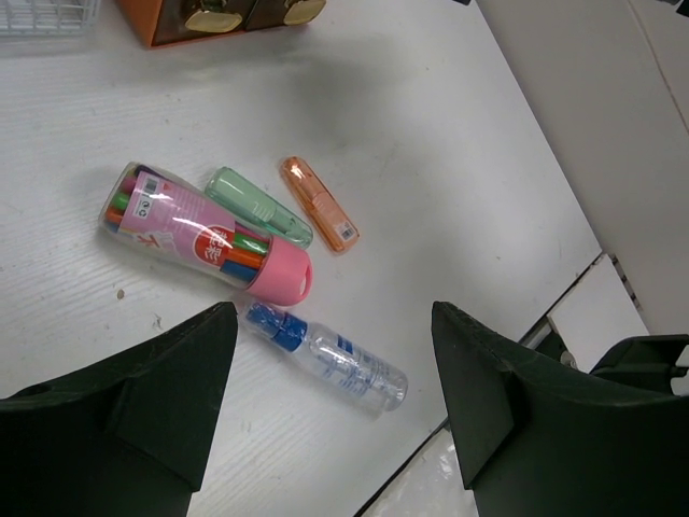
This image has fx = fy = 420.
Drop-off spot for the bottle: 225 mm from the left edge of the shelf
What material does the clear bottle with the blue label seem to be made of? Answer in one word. Plastic
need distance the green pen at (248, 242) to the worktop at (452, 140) ~11.8 in.
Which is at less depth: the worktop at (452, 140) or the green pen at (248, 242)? The green pen.
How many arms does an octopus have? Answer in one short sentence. An octopus has eight arms.
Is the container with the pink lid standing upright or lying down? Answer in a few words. Lying on its side
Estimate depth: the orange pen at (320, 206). ~13.1 in.
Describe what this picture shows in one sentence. A dark gripper is held over a pale table with a pink-lidded tube of coloured pens, a clear bottle, and small green and orange items lying on it.
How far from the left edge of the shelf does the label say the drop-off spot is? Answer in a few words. 225 mm
